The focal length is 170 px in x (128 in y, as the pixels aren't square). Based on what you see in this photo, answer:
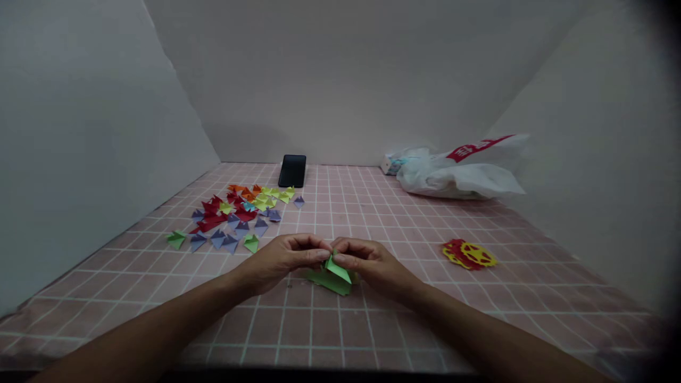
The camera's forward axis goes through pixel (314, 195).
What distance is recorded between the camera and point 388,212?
0.428 m

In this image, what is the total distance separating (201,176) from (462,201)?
83.5 centimetres

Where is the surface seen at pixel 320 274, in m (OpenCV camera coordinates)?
(0.010, 0.176, 0.278)

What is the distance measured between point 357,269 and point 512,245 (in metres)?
0.395

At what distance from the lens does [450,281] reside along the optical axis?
286 millimetres

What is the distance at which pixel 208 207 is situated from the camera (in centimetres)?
41.1

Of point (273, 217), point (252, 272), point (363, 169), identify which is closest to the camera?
point (252, 272)

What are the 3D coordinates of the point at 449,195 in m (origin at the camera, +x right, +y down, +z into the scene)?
(0.381, 0.001, 0.469)

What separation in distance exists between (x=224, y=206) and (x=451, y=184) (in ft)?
1.989

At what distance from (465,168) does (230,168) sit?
724 mm

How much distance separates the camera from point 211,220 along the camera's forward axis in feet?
1.261

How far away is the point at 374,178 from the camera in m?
0.581

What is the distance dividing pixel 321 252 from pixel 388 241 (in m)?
0.201

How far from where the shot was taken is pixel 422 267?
0.306 metres

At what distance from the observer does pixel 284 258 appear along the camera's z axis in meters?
0.200

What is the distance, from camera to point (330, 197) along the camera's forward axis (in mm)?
482

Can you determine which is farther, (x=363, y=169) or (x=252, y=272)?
(x=363, y=169)

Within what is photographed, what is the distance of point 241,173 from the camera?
58.4 centimetres

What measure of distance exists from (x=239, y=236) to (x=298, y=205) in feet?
0.547

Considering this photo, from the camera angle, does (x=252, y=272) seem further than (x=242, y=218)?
No

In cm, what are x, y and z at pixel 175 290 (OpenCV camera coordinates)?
(-22.2, 20.0, 26.2)

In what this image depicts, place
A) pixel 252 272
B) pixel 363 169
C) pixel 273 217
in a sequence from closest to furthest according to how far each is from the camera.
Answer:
pixel 252 272 → pixel 273 217 → pixel 363 169
